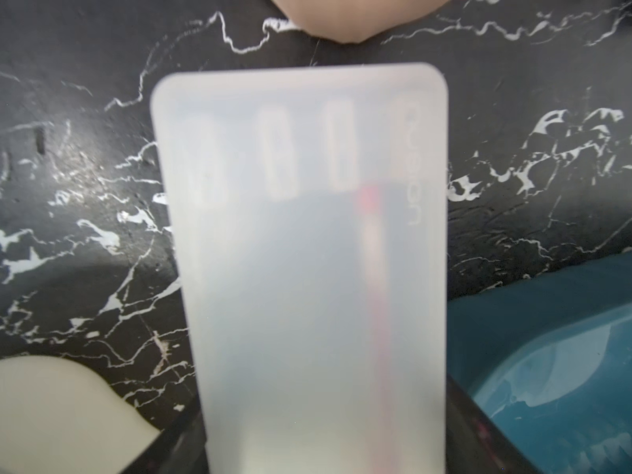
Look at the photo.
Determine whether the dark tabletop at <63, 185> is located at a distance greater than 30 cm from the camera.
no
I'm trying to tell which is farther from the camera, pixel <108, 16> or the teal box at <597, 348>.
the teal box at <597, 348>
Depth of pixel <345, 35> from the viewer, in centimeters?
12.3 cm
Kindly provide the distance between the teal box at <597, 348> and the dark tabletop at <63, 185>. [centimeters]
41.4 cm
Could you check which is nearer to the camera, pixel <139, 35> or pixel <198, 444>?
pixel <198, 444>
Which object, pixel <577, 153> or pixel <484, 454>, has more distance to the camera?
pixel <577, 153>
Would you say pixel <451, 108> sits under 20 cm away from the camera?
yes
